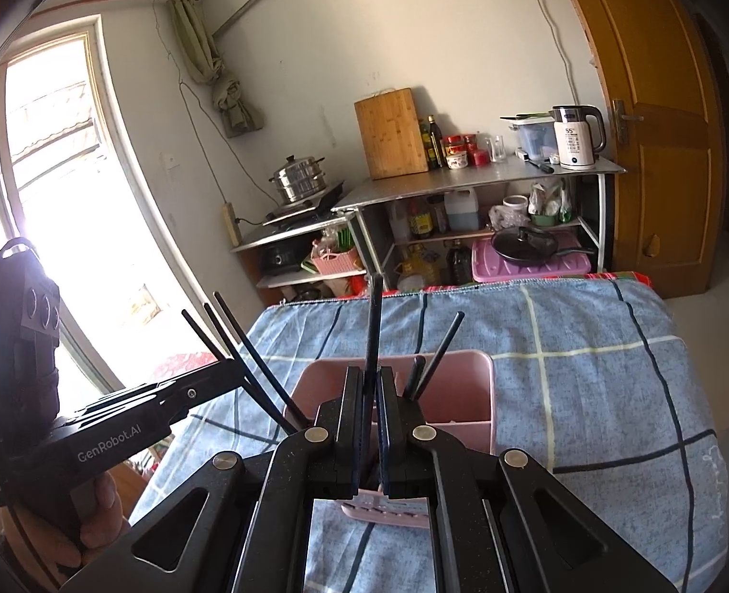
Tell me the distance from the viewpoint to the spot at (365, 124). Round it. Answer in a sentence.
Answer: I'd estimate 1.3 m.
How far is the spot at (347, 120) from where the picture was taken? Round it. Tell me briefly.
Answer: Depth: 1.4 m.
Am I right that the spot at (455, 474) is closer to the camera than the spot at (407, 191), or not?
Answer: Yes
